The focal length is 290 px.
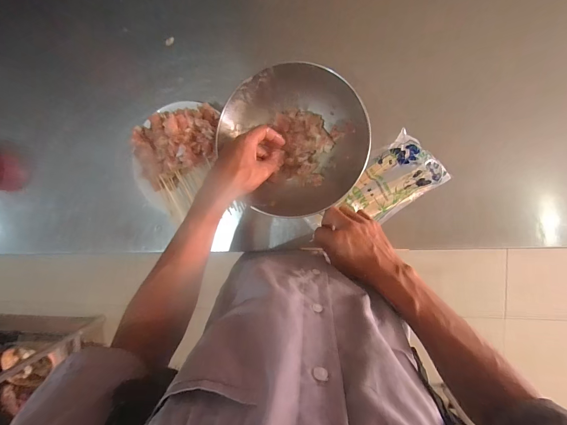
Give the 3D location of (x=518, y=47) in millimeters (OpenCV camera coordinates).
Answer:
(581, -408, 707)

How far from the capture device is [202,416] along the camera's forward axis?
186 millimetres

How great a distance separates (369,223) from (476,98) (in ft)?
2.208

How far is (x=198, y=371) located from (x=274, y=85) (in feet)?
1.425

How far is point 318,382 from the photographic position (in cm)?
21.7

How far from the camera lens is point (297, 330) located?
0.872 ft

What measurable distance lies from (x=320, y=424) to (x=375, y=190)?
37.6 centimetres

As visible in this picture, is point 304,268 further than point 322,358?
Yes

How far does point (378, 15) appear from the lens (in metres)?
0.905

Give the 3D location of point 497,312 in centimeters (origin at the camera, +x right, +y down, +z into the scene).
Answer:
(96.5, 44.9, 128.8)

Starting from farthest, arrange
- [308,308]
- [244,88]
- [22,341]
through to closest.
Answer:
[22,341] → [244,88] → [308,308]

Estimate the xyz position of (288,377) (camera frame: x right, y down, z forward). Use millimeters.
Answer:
(4, 120, 208)

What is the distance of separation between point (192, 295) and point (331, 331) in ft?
0.694

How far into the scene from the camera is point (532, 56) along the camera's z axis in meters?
0.690

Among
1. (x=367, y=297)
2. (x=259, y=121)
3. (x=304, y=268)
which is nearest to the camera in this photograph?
(x=367, y=297)

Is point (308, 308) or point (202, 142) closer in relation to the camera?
point (308, 308)

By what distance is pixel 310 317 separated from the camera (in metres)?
0.303

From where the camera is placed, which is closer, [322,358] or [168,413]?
[168,413]

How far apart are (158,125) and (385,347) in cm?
45.6

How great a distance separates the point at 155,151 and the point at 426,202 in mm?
885

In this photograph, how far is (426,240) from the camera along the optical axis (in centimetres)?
103.4

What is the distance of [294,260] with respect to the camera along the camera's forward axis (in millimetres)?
467

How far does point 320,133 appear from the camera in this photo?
19.86 inches
